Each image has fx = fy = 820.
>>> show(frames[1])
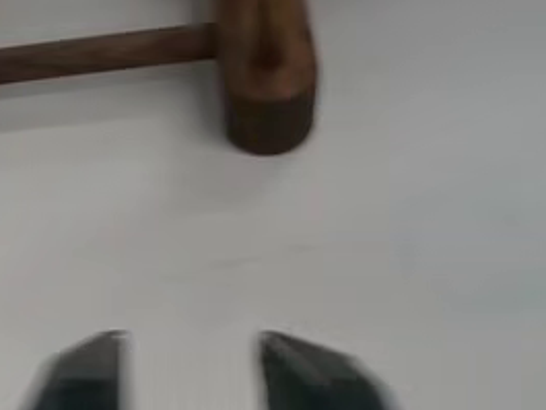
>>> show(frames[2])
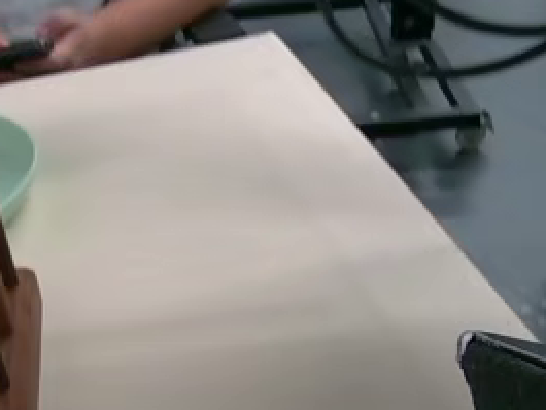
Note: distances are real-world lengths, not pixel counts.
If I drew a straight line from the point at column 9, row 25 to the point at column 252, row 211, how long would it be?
approximately 62.9cm
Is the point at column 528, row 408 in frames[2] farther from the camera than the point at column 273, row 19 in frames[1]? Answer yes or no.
no
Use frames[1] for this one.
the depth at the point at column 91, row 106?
approximately 23.6cm
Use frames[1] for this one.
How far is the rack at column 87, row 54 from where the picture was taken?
approximately 23.3cm
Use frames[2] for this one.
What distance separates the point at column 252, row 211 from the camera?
approximately 47.9cm
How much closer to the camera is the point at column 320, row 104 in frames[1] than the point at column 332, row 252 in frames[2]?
20.1cm
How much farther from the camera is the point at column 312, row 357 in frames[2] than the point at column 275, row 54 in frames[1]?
14.9cm
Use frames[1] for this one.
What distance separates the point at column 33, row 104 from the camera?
approximately 23.7cm
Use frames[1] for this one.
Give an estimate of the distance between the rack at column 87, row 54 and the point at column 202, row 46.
approximately 3.3cm
